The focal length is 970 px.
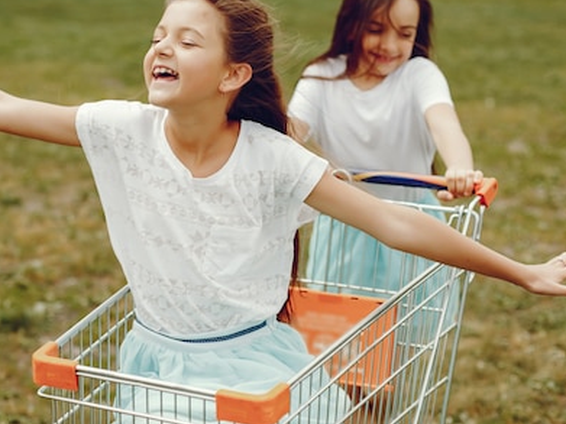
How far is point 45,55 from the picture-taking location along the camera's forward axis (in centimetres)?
1298

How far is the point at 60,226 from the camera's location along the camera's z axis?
654 centimetres

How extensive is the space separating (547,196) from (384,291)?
435cm

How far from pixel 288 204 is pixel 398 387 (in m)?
0.69

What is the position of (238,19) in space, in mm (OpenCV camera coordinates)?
(-120, -515, 2601)

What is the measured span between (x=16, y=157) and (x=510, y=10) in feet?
47.9

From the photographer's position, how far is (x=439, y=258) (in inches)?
101

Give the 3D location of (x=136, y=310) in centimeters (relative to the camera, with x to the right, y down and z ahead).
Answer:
(-41, 28, 271)

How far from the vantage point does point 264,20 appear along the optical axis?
2.68 meters

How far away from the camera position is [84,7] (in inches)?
742

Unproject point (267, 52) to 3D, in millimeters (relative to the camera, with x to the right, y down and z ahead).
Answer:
(-44, -442, 2704)

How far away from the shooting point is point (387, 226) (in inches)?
101

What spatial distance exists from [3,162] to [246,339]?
5.79 meters

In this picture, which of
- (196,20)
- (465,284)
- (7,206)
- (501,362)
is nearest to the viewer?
(196,20)

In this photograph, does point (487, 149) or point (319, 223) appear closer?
point (319, 223)

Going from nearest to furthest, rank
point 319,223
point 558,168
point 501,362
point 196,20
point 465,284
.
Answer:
point 196,20 → point 465,284 → point 319,223 → point 501,362 → point 558,168

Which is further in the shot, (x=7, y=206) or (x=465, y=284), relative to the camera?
(x=7, y=206)

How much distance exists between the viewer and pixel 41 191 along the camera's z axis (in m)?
7.25

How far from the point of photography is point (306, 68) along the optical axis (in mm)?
3903

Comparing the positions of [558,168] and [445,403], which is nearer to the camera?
[445,403]

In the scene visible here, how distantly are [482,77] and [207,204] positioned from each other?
10192 millimetres

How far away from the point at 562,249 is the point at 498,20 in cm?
1288

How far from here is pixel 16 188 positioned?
7.32m
